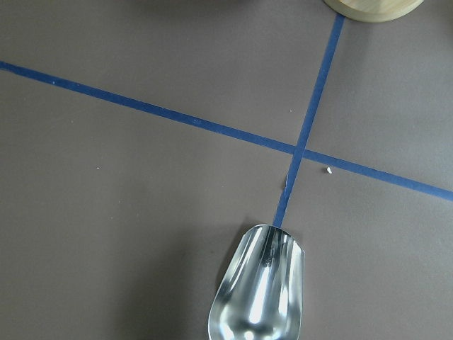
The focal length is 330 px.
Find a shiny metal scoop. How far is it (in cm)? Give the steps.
Position in the image: (257, 304)
Opposite edges: (221, 281), (302, 284)
Apparent span = sqrt((302 - 221)**2 + (284 - 281)**2) = 81 px
Physical span ~ 9.1 cm
Distance from the camera = focal length * physical span / apparent span = 330 * 9.1 / 81 = 37.1 cm
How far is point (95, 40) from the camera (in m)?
0.365
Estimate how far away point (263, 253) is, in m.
0.359
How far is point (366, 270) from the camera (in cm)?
37.5
